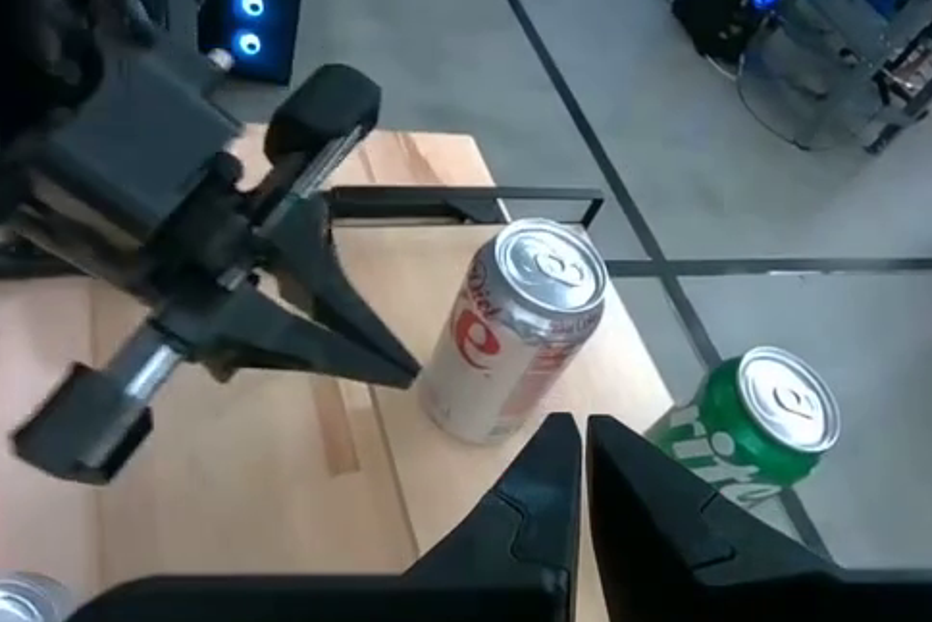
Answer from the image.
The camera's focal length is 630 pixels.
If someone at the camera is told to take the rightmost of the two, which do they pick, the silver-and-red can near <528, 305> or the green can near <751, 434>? The green can
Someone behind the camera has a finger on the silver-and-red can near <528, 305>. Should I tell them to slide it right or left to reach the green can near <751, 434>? Right
